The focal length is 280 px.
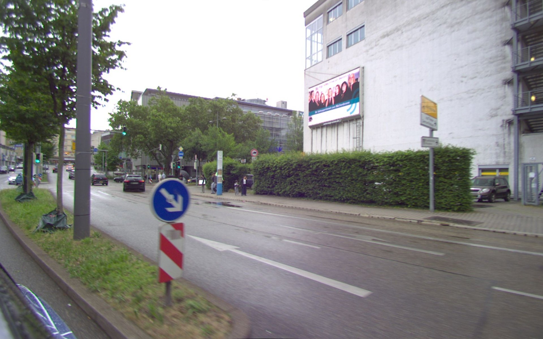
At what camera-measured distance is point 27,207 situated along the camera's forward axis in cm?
1031

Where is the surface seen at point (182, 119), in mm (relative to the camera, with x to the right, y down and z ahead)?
(-16106, -9111, 53775)

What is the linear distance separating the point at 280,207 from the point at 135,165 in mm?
70156

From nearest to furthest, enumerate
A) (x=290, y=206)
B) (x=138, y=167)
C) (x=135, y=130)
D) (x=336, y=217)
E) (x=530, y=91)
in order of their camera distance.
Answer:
(x=336, y=217), (x=290, y=206), (x=530, y=91), (x=135, y=130), (x=138, y=167)

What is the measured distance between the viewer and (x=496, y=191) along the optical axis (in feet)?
57.0

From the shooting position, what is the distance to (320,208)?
1448 cm

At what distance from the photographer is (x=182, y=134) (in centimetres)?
5002

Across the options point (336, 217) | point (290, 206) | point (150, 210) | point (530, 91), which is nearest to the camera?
point (336, 217)

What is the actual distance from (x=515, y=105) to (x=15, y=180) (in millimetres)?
49536

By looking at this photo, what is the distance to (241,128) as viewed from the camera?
186 ft

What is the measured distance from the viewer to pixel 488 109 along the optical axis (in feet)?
71.3

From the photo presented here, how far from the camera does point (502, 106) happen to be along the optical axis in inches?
826

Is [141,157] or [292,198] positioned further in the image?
[141,157]

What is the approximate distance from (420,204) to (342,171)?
419 centimetres

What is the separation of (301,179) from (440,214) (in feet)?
26.8

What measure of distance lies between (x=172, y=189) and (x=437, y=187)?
2499cm

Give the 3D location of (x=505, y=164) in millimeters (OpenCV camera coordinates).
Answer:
(17514, -307, 20736)

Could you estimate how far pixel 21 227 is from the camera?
722cm

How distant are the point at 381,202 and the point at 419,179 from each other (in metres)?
2.27

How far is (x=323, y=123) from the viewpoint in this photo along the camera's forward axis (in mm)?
37172

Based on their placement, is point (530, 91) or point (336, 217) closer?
point (336, 217)

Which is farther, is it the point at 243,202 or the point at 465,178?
the point at 243,202

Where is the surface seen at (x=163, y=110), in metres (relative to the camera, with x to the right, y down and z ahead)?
(-19.55, -10.71, 53.35)
